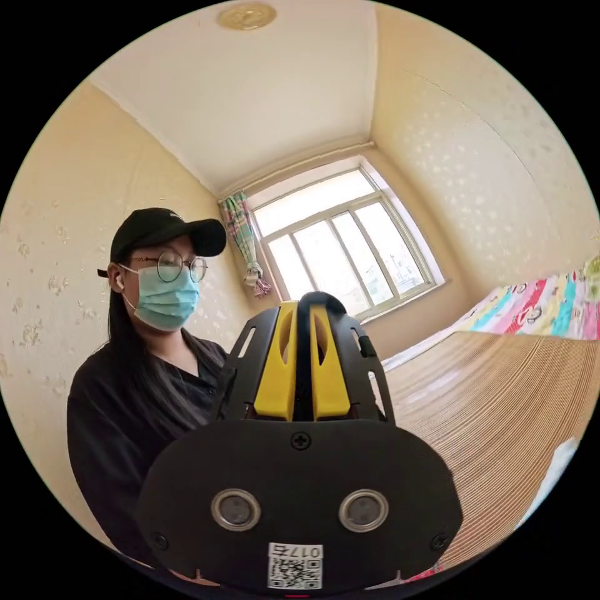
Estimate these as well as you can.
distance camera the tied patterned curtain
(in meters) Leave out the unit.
1.81

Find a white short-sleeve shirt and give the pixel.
not in the image

